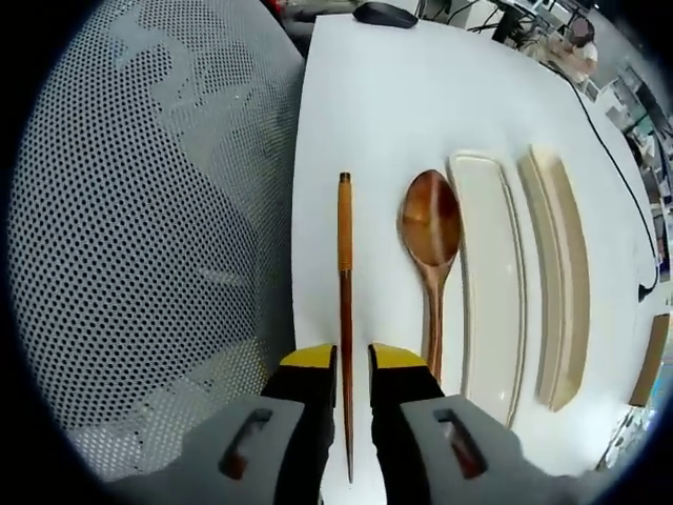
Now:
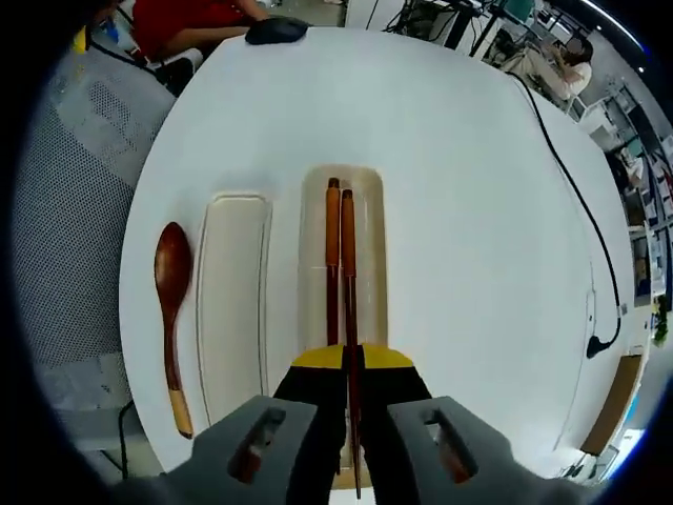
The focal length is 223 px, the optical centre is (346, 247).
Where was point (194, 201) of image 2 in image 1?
[422, 156]
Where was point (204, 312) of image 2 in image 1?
[471, 270]
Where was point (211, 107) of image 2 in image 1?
[376, 70]
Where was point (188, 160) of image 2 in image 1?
[386, 114]
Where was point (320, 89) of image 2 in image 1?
[472, 80]
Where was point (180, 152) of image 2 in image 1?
[365, 104]
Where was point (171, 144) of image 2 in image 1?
[342, 96]
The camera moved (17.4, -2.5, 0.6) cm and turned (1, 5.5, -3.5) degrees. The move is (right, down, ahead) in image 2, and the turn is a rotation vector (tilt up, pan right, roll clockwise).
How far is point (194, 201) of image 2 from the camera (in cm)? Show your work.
In image 1: (422, 156)
Lens distortion: too large to triangulate
Depth ≈ 15.2 cm
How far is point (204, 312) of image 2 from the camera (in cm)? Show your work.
In image 1: (471, 270)
Lens distortion: too large to triangulate
Depth ≈ 13.4 cm
